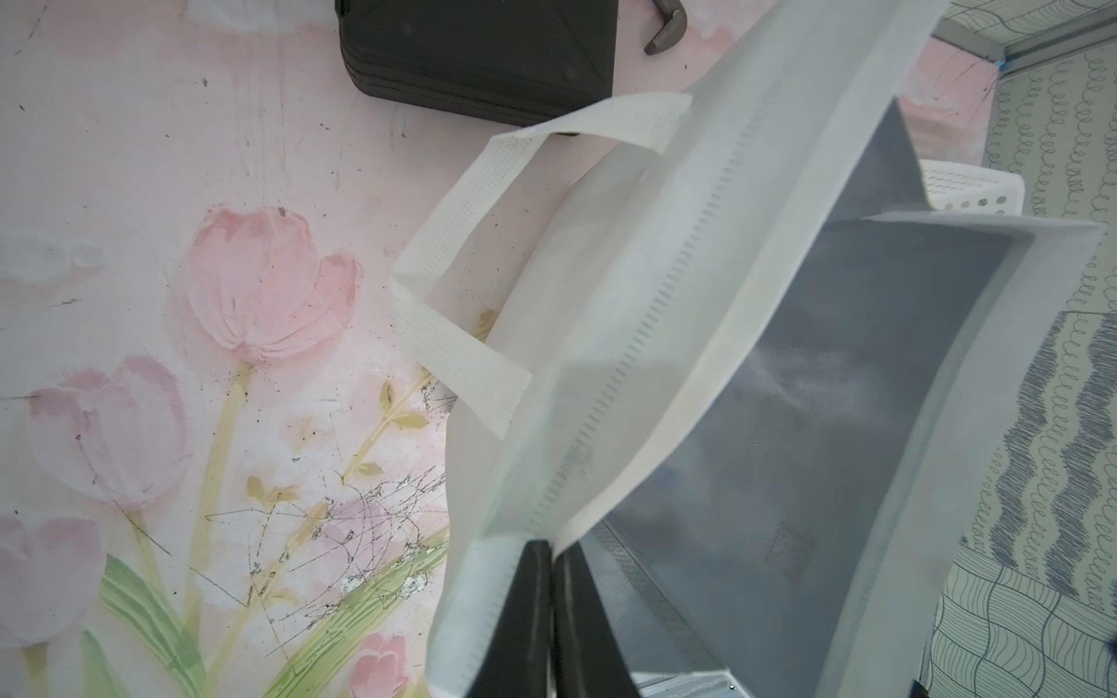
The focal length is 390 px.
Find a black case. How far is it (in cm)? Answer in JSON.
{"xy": [513, 61], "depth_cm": 26.7}
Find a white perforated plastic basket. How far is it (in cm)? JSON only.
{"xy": [975, 185], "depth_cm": 47.3}
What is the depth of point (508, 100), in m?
0.285
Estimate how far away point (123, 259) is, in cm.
26.1
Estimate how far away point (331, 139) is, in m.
0.292
